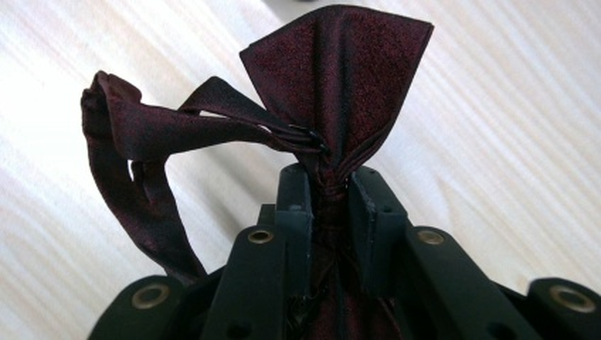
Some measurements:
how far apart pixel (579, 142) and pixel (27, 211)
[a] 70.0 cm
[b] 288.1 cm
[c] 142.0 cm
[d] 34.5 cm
[d] 34.5 cm
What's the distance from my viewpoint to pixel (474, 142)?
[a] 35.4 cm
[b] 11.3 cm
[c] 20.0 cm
[c] 20.0 cm
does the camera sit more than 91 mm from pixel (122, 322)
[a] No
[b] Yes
[a] No
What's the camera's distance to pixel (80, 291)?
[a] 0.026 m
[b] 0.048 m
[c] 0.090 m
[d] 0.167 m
[d] 0.167 m
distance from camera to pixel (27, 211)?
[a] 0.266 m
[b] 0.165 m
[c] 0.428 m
[b] 0.165 m
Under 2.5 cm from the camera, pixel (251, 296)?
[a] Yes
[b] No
[b] No
